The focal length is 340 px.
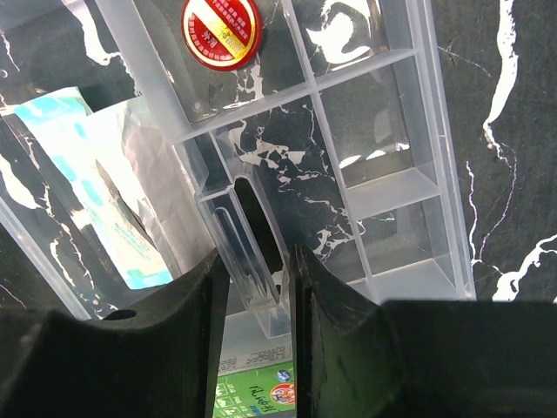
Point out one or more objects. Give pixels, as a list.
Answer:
- divided clear tray [383, 174]

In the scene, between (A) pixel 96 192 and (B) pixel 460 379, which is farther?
(A) pixel 96 192

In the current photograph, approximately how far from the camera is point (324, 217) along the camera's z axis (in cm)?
14.6

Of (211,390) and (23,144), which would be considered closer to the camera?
(211,390)

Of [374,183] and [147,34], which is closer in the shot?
[147,34]

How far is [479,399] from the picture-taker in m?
0.03

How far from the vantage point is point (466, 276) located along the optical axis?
0.16 m

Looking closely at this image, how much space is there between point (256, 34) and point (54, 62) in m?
0.07

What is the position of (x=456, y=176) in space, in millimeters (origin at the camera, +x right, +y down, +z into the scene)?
(72, -14, 138)

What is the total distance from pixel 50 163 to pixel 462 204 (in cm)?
17.1

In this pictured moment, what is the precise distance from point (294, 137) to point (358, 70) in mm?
33

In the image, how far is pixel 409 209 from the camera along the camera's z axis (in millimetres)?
144

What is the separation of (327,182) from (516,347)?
0.11 meters

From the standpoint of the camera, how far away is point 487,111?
127 millimetres

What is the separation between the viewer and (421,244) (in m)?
0.15

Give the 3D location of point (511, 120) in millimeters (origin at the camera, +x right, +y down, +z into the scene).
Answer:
(88, -35, 128)

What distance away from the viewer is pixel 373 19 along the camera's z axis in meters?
0.12

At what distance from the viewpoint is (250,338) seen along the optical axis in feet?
0.50
